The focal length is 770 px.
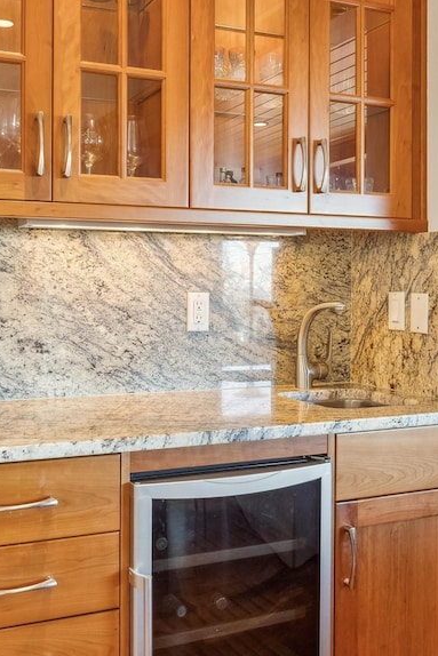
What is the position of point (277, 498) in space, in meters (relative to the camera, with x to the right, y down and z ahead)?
(0.13, 0.39, 1.80)

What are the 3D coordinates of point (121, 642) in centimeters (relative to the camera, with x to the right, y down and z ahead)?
(-21, 66, 164)

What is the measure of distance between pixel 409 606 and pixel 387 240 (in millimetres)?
1120

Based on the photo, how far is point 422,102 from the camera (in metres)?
2.34

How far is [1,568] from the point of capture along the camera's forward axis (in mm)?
1529

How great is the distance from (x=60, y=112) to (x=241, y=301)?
0.89 metres

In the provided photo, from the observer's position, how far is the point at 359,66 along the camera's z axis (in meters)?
2.23

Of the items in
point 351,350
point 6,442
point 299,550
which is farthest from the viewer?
point 351,350

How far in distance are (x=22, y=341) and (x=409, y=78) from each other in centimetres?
138

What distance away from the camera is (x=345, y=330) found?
267 cm

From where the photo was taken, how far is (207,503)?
1.70 metres

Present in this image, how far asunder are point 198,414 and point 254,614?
1.58ft

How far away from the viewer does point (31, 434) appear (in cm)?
162

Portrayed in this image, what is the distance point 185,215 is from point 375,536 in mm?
951

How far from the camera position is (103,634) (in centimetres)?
162

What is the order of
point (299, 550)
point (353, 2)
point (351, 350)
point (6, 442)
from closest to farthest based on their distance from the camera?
point (6, 442), point (299, 550), point (353, 2), point (351, 350)

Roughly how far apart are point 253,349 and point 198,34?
3.23ft

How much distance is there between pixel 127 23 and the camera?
6.25ft

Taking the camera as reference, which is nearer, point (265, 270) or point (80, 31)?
point (80, 31)

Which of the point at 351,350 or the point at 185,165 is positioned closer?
the point at 185,165

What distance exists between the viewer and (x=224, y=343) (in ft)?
8.01

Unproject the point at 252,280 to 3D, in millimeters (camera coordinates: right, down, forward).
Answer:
(106, -153, 2482)

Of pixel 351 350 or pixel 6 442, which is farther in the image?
pixel 351 350
